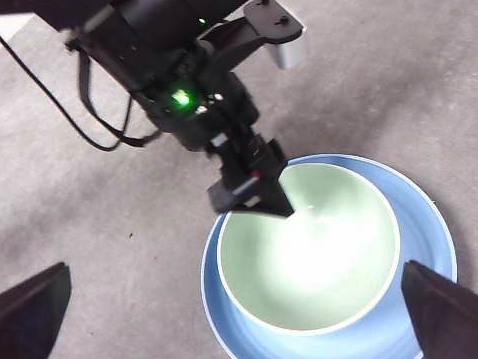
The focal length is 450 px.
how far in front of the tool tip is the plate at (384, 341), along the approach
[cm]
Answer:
About 15.7 cm.
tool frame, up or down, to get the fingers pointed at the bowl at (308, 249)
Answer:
Down.
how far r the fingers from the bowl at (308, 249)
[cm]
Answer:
About 27.3 cm.
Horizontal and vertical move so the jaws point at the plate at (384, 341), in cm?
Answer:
10.7 cm to the right; 16.5 cm down.
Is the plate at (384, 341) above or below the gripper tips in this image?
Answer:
Below.
